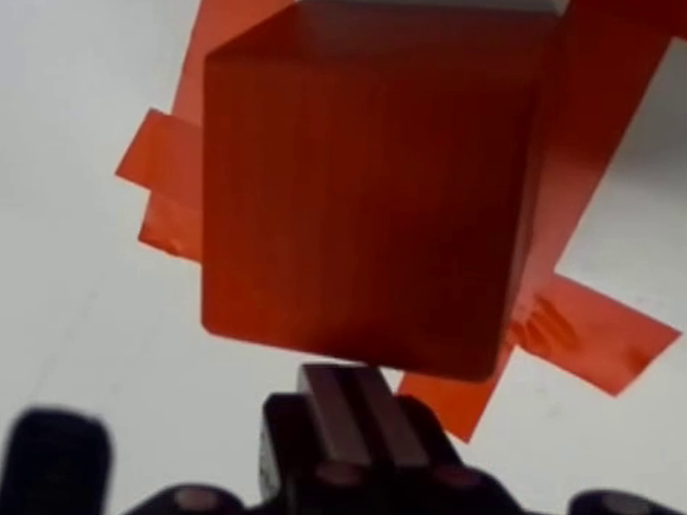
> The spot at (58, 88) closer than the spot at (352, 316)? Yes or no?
No
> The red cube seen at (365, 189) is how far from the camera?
The depth is 15.2 cm.
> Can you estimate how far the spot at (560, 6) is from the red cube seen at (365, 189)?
Just about 5.8 cm.
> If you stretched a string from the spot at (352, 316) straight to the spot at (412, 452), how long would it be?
My estimate is 3.1 cm.
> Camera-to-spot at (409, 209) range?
The camera is 15.2 cm from the spot at (409, 209).
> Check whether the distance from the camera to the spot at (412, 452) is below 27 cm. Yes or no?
Yes
